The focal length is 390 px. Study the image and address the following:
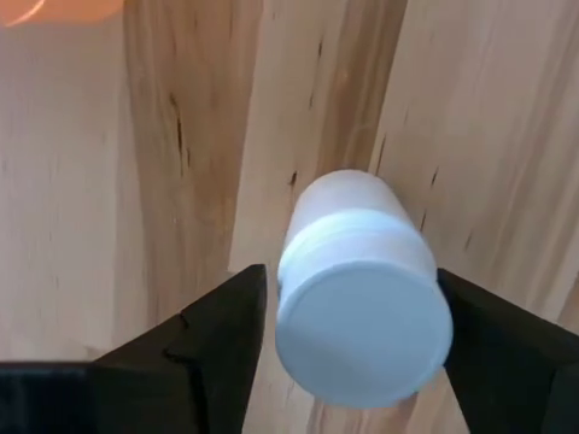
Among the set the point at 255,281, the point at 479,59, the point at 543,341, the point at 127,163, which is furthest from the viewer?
the point at 127,163

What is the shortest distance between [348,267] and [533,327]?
0.117 feet

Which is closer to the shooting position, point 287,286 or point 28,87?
point 287,286

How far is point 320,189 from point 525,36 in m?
0.082

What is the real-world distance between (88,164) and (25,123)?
2.5 cm

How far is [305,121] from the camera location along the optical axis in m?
0.134

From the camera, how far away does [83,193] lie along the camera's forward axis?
0.149m

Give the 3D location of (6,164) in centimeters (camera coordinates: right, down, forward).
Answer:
(-10.2, -1.9, 14.8)

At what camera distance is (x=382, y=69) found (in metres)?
0.127

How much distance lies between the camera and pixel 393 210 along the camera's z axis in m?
0.100

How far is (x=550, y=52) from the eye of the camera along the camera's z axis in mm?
120

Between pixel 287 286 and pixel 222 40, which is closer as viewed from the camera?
pixel 287 286

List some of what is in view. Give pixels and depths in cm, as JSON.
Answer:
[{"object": "cap", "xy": [364, 332], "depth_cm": 7.7}, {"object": "white pill bottle", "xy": [358, 300], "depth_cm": 7.5}]

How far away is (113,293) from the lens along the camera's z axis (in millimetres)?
161

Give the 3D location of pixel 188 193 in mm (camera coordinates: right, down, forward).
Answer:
(-36, -9, 146)

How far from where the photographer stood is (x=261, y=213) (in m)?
0.146

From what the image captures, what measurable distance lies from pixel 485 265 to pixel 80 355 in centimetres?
17.2

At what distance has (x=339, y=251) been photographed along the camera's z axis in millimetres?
79
